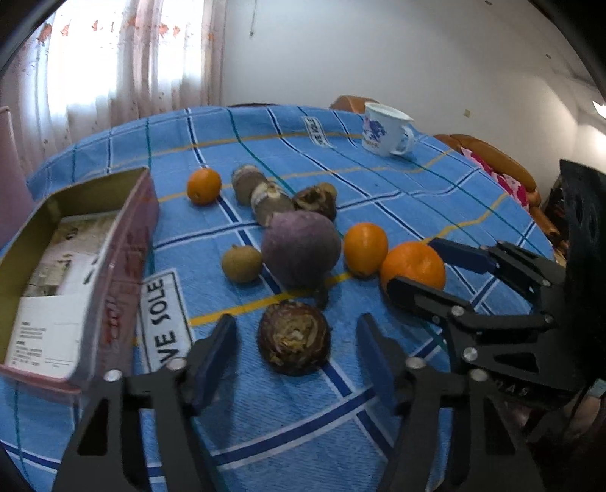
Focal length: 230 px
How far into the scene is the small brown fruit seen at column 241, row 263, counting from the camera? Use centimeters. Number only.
13.7
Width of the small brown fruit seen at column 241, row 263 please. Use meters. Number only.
0.026
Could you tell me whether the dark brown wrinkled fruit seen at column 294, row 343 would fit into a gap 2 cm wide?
No.
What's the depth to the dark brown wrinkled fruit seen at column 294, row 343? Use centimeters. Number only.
10.1
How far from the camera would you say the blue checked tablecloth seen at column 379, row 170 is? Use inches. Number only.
12.8
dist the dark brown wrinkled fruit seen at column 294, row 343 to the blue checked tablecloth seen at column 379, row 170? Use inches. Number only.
12.4
